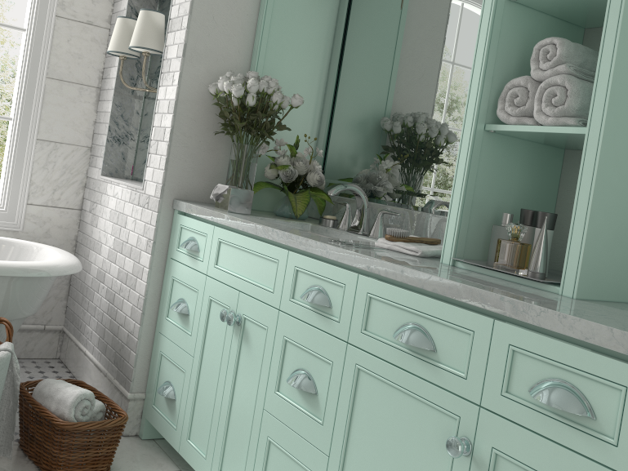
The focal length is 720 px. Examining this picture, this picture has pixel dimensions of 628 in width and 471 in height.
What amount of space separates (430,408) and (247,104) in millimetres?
1696

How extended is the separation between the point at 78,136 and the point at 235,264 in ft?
6.36

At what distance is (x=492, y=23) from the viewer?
7.29 feet

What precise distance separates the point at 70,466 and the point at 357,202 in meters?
1.56

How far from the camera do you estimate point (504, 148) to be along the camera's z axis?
2332mm

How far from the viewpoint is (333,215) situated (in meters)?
3.54

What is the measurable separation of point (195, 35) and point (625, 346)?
247 centimetres

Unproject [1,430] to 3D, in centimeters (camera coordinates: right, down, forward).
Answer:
(-126, 78, 292)

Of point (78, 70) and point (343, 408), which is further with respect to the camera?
point (78, 70)

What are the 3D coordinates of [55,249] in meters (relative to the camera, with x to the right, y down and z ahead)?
(-1.36, 0.07, 3.76)

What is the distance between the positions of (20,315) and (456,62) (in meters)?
2.27

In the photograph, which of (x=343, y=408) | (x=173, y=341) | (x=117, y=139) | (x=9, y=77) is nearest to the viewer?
(x=343, y=408)

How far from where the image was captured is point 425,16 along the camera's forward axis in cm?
312

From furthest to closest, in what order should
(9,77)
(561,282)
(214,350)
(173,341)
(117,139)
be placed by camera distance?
(9,77) > (117,139) > (173,341) > (214,350) > (561,282)

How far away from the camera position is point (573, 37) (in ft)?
7.99

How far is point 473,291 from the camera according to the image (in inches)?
71.2

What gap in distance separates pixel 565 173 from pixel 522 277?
1.95 feet

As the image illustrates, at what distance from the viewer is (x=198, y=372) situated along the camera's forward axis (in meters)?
3.02

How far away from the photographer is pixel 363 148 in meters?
3.41

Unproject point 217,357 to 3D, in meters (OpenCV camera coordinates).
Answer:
(-0.38, 0.48, 2.90)

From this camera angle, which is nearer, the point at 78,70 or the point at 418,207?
the point at 418,207

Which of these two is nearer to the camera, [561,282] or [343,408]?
[561,282]

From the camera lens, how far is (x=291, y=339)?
2.47 metres
